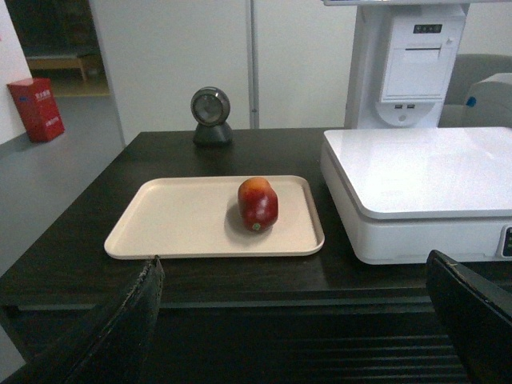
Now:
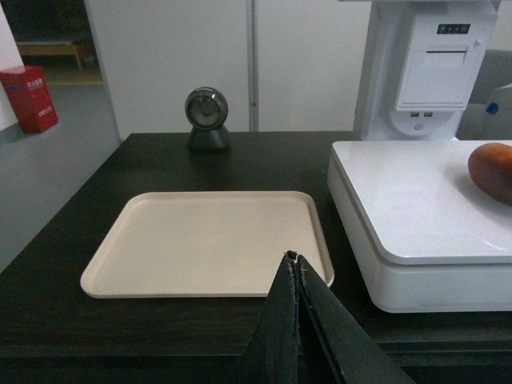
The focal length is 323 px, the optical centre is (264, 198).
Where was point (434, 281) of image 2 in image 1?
[407, 234]
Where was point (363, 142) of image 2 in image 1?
[352, 130]
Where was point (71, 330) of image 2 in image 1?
[98, 283]
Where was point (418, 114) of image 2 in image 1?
[401, 106]
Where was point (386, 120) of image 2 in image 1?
[373, 112]
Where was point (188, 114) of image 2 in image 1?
[193, 111]
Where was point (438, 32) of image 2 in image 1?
[414, 31]
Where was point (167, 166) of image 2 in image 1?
[175, 158]
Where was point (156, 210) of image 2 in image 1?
[167, 193]
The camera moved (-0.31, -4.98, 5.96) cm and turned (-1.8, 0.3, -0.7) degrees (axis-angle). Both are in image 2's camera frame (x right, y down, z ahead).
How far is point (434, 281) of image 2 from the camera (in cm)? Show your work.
Same point in image 1: (407, 234)
Lens distortion: small
With the camera's turn undone = (407, 234) rotated by (1.8, -0.3, 0.7) degrees = (404, 225)
Shift in y = 225 - 281 = -56 px
Pixels from centre = 225 - 198 = 27 px
Depth = (focal length · move down - pixels from centre · move ahead) / shift = (323 · (-4.98) - 27 · 5.96) / (-56) = (-1608.54 - 160.92) / (-56) = -1769.46 / (-56) = 31.6 cm
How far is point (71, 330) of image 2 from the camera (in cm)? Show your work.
Same point in image 1: (98, 283)
Lens distortion: small
With the camera's turn undone = (98, 283) rotated by (1.8, -0.3, 0.7) degrees = (96, 270)
Shift in y = 270 - 330 = -60 px
Pixels from centre = 270 - 198 = 72 px
Depth = (focal length · move down - pixels from centre · move ahead) / shift = (323 · (-4.98) - 72 · 5.96) / (-60) = (-1608.54 - 429.12) / (-60) = -2037.66 / (-60) = 34.0 cm
